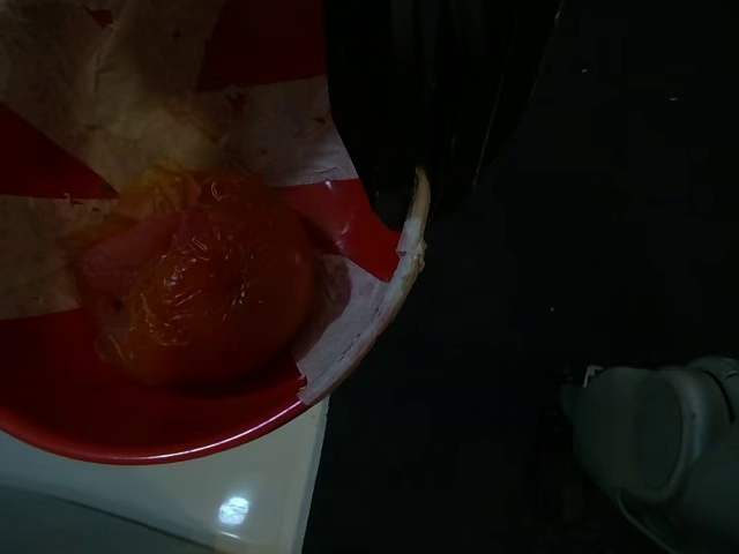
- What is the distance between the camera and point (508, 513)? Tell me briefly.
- 0.582 m.
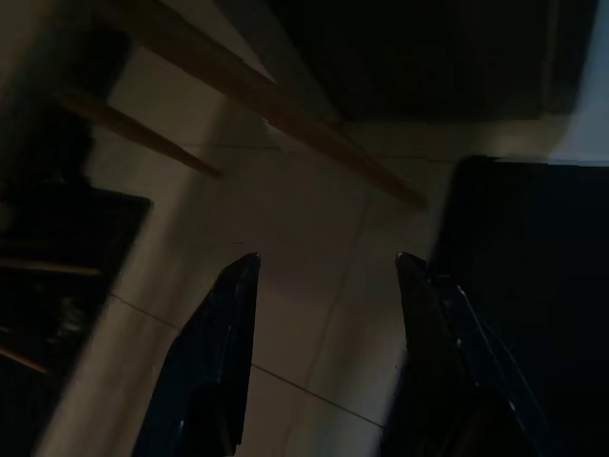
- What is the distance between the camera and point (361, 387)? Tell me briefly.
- 0.789 m.
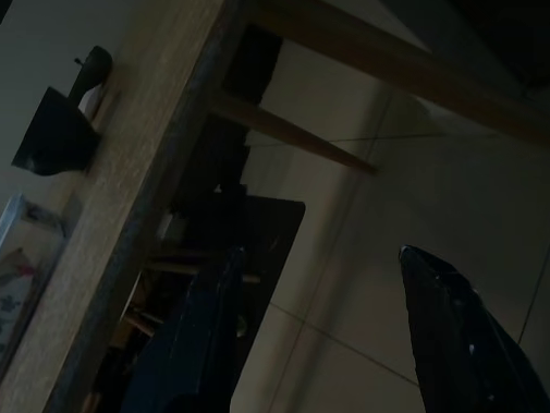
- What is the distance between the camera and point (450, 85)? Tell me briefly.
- 0.486 m.
